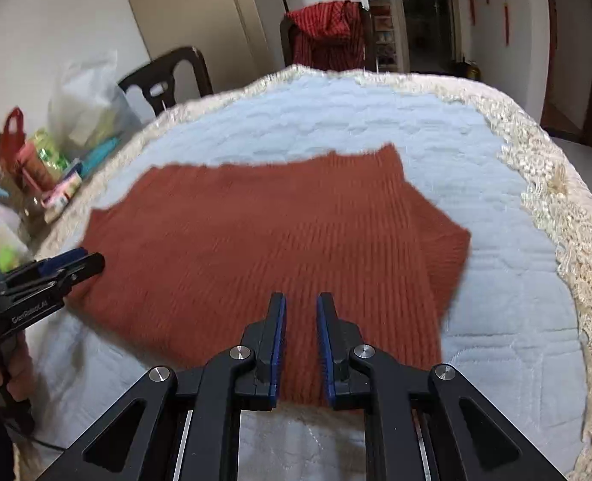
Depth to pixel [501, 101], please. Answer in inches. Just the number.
11.1
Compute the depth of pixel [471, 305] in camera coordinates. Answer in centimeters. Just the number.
12.4
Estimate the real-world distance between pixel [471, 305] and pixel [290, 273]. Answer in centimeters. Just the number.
10.9
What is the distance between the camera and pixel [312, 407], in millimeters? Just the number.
113
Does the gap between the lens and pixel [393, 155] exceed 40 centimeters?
no
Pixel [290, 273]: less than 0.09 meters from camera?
no
